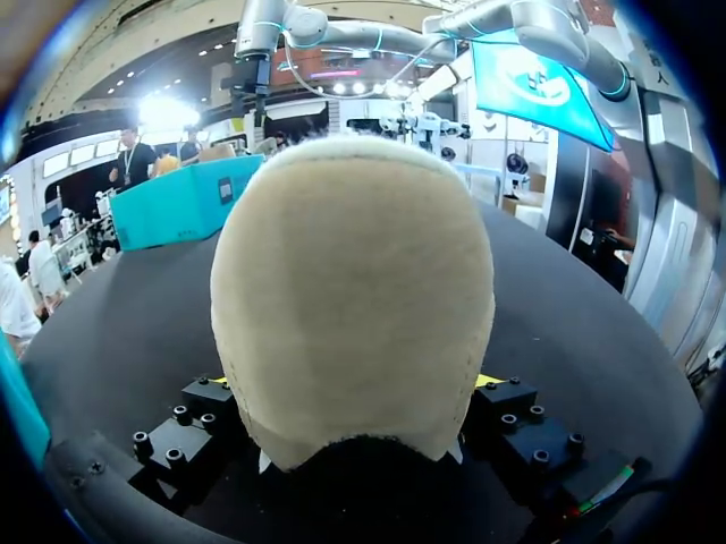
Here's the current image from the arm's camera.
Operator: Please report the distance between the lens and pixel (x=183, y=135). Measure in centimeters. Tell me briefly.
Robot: 320.6 cm or so.
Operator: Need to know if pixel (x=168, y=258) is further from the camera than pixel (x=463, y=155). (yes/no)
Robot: No.
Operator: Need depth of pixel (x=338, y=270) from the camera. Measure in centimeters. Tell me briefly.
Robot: Approximately 4.1 cm.
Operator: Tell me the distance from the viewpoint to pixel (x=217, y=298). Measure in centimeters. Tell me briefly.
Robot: Maybe 4.7 cm.
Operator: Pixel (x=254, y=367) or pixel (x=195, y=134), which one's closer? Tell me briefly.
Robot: Pixel (x=254, y=367) sits closer.
